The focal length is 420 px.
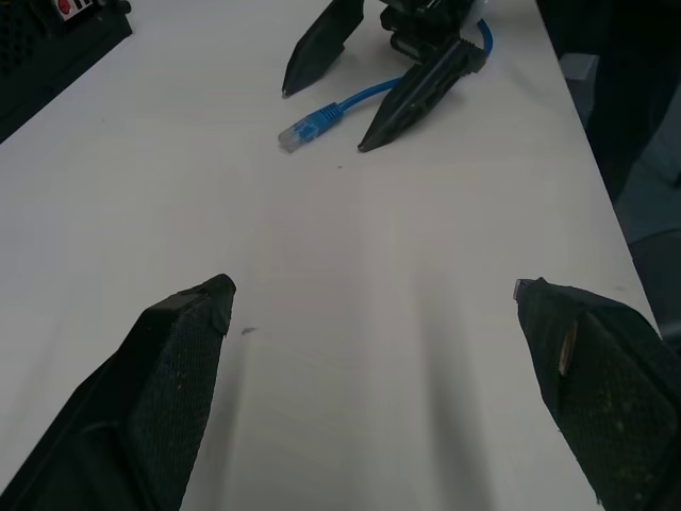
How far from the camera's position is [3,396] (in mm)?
164

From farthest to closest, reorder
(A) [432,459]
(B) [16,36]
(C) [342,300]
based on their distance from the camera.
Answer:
(B) [16,36]
(C) [342,300]
(A) [432,459]

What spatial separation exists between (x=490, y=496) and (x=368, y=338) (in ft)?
0.23

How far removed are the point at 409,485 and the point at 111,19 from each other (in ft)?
1.21

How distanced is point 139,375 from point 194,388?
0.055ft

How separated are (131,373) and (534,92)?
280mm

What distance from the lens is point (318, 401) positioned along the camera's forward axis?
15.8cm

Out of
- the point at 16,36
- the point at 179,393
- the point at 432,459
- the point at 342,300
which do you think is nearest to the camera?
the point at 179,393

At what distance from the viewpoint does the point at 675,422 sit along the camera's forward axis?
0.06 m

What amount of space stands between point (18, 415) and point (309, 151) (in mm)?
180

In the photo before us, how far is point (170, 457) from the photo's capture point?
6.7 cm

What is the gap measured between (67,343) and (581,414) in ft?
0.62

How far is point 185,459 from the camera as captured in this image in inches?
2.84

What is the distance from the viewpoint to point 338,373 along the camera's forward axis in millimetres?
164

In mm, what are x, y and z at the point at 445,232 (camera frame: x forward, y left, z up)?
(202, -51, 12)

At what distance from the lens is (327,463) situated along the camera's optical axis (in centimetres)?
14.5

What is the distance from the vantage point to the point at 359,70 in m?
0.28

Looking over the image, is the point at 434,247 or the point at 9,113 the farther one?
the point at 9,113

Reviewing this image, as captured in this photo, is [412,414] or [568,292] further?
[412,414]

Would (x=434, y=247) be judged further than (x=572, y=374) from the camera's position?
Yes

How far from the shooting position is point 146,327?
0.236ft

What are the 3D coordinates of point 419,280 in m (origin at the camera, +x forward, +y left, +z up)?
(0.188, -0.036, -0.010)

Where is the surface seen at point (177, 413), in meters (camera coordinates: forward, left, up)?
(0.069, 0.027, -0.026)
